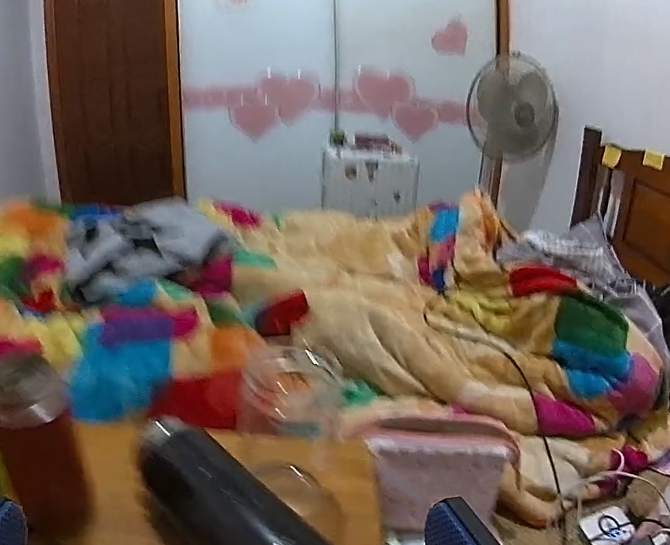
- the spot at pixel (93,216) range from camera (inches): 42.6
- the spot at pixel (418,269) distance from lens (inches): 41.0
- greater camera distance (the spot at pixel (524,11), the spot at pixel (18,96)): spot at pixel (18,96)
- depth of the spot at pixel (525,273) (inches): 30.1
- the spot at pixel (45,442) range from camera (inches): 9.4
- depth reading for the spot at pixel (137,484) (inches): 12.7
